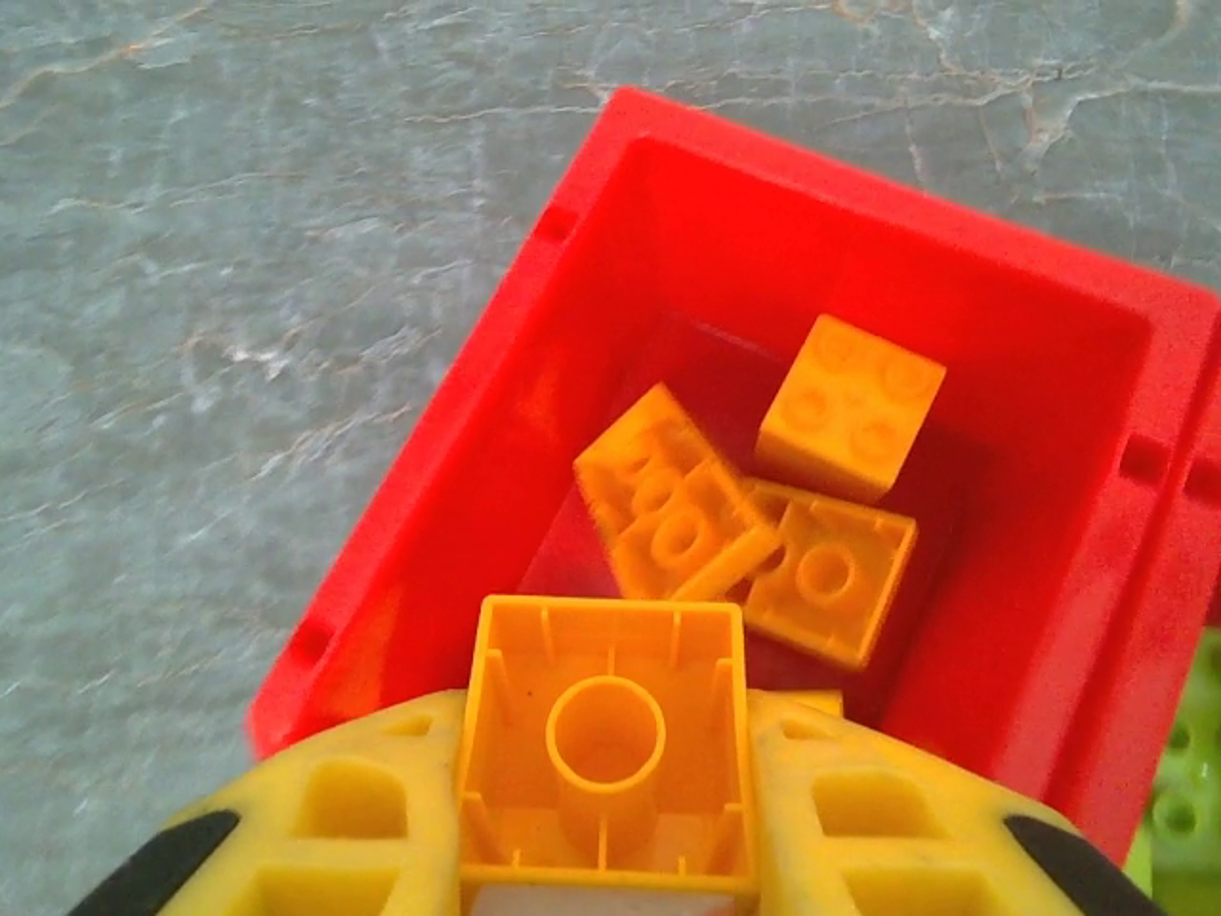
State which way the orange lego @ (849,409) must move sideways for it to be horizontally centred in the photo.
Left
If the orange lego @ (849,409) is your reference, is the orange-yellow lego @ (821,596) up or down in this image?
Down
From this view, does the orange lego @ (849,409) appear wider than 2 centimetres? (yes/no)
Yes
